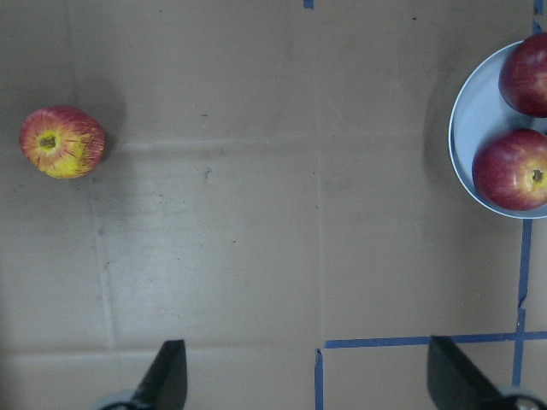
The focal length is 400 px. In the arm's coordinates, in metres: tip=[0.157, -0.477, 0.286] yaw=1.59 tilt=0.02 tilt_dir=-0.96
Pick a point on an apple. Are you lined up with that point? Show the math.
Apple: at (61, 140)
Where the gripper would land: (290, 230)
Gap right in the picture ≈ -0.212 m
Gap up in the picture ≈ 0.100 m
Picture right, in the arm's axes = (cos(yaw), sin(yaw)) = (cos(1.59), sin(1.59)) = (-0.019, 1.000)
Picture up, in the arm's axes = (-sin(yaw), cos(yaw)) = (-1.000, -0.019)
Move = gap right × picture right + gap up × picture up = -0.212 × (-0.019, 1.000) + 0.100 × (-1.000, -0.019) = (-0.096, -0.214) m
New position = tip + move = (0.157, -0.477) + (-0.096, -0.214) = (0.061, -0.691) m
Distance to move = √((-0.096)² + (-0.214)²) = 0.235 m
Lined up (within 0.02 m)? 0.235 ≥ 0.02, so no
